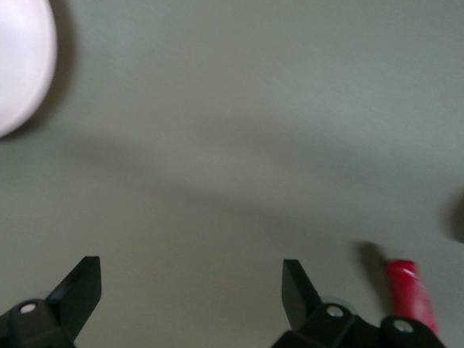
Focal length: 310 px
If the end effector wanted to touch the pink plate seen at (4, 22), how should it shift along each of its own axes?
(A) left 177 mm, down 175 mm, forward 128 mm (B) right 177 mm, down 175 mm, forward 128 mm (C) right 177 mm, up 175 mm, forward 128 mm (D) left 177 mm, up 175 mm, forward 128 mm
(D) left 177 mm, up 175 mm, forward 128 mm
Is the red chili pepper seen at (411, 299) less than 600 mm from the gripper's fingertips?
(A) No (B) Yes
(B) Yes
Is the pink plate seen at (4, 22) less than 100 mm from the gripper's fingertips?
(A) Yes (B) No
(B) No
